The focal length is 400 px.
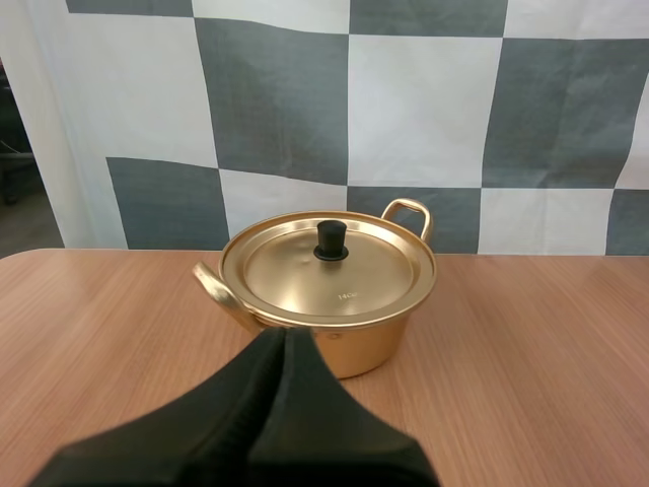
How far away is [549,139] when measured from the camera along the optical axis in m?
0.439

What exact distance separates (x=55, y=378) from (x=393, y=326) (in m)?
0.255

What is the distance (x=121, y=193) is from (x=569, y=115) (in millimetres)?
555

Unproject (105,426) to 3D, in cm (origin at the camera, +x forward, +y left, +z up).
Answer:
(25.9, 15.0, -12.2)

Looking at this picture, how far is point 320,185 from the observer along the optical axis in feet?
1.474

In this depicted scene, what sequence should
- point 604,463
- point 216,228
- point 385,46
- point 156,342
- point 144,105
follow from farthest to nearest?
point 216,228
point 144,105
point 385,46
point 156,342
point 604,463

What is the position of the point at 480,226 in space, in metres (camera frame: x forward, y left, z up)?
(0.464, -0.175, 0.019)

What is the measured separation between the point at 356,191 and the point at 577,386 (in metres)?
0.274

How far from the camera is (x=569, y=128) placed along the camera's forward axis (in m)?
0.434

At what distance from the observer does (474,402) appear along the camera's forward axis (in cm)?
28.1

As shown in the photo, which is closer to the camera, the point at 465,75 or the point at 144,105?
the point at 465,75

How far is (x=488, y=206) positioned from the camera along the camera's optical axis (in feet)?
1.511

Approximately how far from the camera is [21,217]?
2.089 meters

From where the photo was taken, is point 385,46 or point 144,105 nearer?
point 385,46

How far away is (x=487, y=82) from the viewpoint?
0.418 m

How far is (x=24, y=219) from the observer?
2064 mm

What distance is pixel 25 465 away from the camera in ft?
0.773

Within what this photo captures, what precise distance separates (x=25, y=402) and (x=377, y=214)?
353 mm

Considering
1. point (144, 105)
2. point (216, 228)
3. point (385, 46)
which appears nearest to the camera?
point (385, 46)

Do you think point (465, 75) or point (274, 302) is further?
point (465, 75)

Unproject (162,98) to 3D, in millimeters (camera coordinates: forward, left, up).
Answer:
(448, 193, 165)

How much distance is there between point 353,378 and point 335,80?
0.302m
